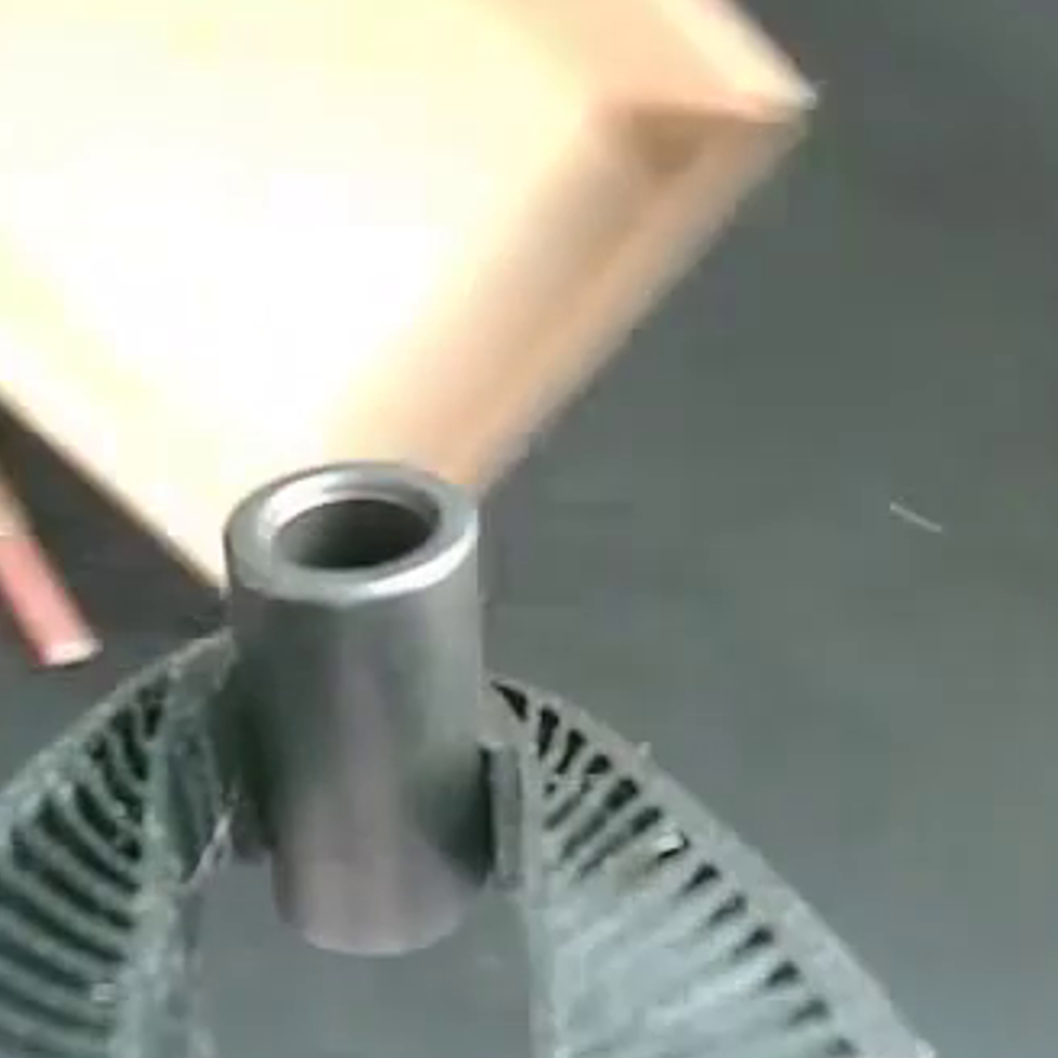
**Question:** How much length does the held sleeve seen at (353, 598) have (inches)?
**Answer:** ~1.7 inches.

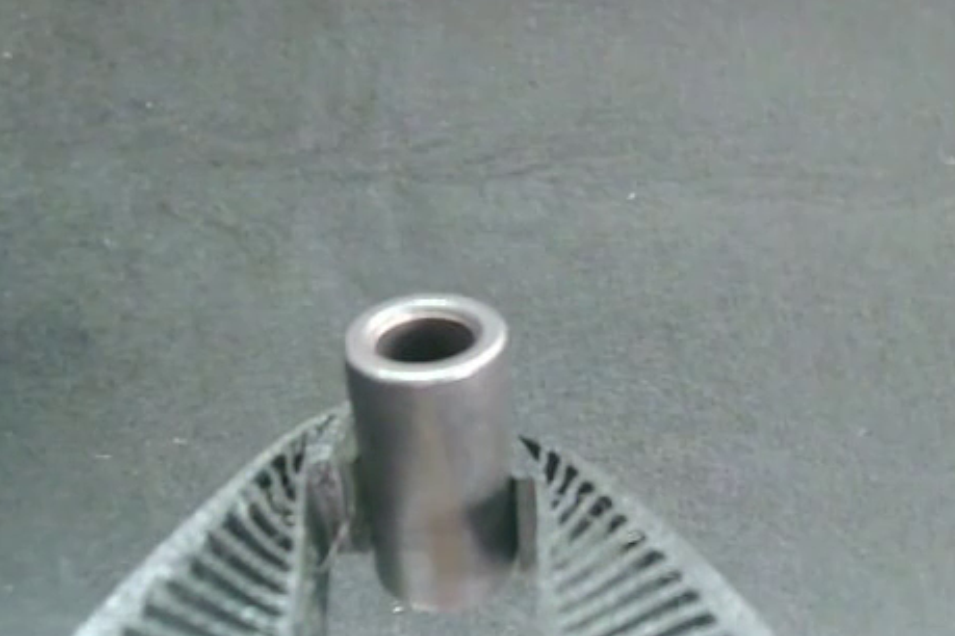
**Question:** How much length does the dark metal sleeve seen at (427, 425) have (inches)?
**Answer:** ~1.6 inches.

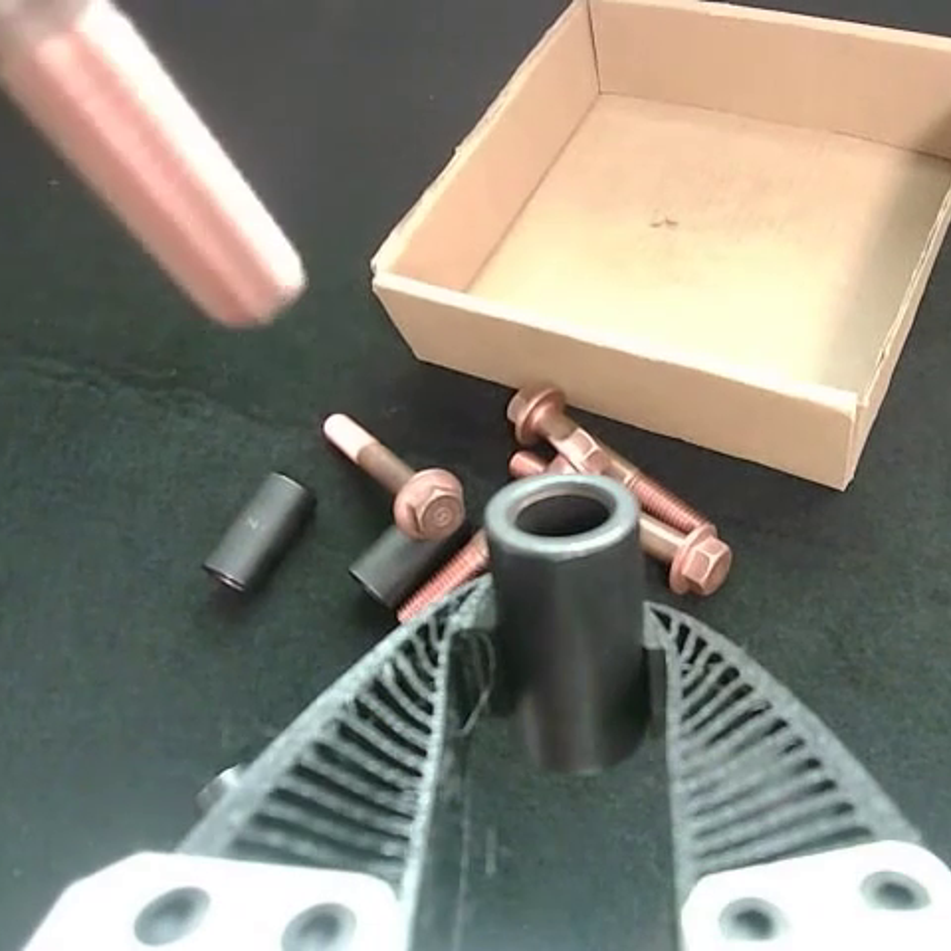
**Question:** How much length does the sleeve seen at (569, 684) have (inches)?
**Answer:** ~1.6 inches.

